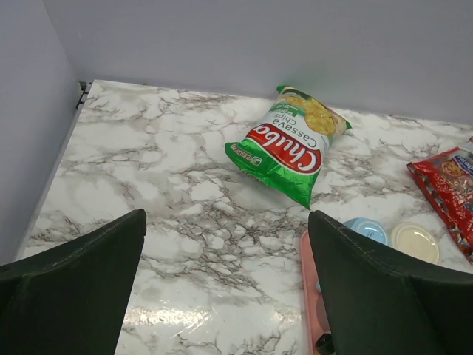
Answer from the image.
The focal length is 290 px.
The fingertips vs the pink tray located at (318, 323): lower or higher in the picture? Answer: higher
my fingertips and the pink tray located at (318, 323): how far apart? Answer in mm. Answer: 369
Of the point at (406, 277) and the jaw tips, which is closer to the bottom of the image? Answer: the point at (406, 277)
